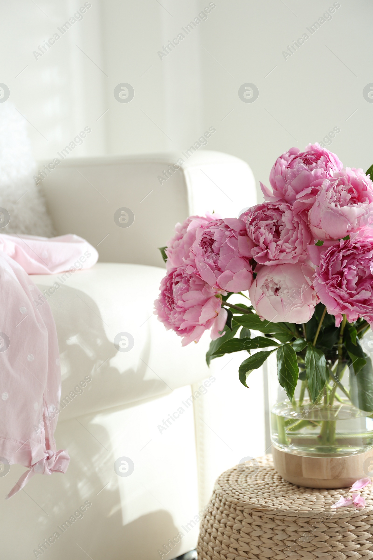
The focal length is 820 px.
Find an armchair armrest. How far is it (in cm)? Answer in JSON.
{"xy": [143, 197], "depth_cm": 191.3}
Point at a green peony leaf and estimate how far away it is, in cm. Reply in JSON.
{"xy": [245, 344], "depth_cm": 134.5}
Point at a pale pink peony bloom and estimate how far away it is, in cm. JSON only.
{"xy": [189, 305], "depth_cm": 125.7}
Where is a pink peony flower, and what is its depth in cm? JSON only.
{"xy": [301, 176], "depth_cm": 122.6}
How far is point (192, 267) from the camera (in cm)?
126.9
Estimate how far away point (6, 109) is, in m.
2.136
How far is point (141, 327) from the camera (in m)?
1.600
